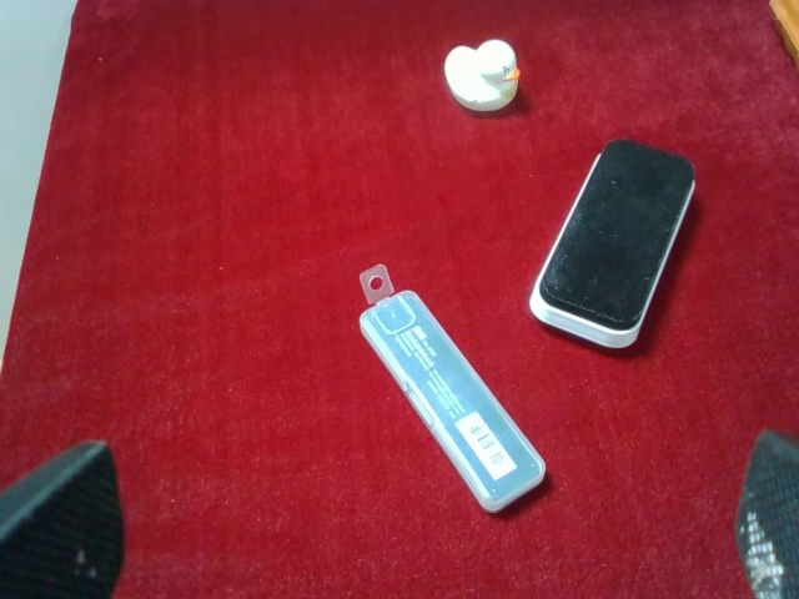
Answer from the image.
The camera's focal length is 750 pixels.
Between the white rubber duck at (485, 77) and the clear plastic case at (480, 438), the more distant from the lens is the white rubber duck.
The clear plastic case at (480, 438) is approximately 36 mm in width.
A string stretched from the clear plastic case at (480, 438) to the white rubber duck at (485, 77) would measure 244 mm.
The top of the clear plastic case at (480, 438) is 18 mm above the table.
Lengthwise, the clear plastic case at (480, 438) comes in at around 140 mm.
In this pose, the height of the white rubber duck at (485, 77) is 38 mm.
